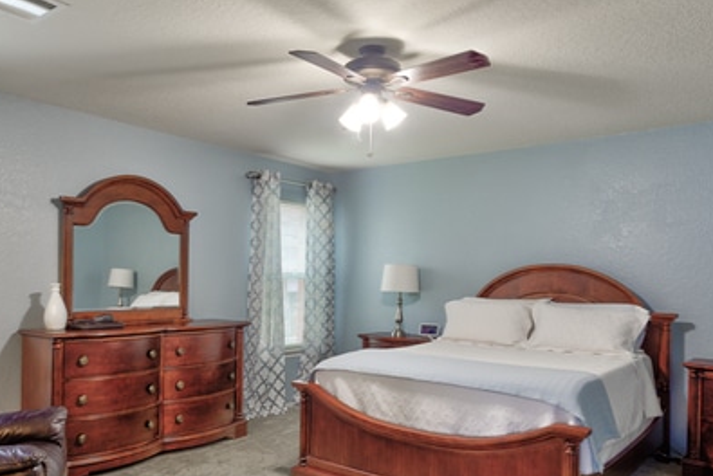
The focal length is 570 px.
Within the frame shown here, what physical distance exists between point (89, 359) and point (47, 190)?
3.99 feet

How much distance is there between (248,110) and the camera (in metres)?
3.93

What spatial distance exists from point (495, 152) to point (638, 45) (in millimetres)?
2231

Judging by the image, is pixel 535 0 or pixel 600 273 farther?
pixel 600 273

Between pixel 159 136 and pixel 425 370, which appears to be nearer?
pixel 425 370

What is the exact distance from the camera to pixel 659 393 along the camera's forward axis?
162 inches

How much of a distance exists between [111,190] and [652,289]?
4.06 metres

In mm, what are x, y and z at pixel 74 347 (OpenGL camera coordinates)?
(-1738, -675, -3330)

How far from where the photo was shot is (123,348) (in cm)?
359

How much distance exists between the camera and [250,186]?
205 inches

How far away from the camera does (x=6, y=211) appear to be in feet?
11.5

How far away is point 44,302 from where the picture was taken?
3.69 m

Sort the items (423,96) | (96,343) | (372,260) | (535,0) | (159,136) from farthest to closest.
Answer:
1. (372,260)
2. (159,136)
3. (96,343)
4. (423,96)
5. (535,0)

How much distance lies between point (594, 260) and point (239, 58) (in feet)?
10.3

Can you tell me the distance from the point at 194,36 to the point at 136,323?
2292mm

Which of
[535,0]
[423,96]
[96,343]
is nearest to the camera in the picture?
[535,0]

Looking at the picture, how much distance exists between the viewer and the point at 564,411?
8.35ft

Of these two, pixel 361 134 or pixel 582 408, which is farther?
pixel 361 134

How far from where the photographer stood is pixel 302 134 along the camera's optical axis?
453cm

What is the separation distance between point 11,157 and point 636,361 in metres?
4.22

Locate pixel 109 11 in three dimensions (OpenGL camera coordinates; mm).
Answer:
(-1082, 977, -2497)

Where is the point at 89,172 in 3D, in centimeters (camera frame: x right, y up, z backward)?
(-192, 46, -399)

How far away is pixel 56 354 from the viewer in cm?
323
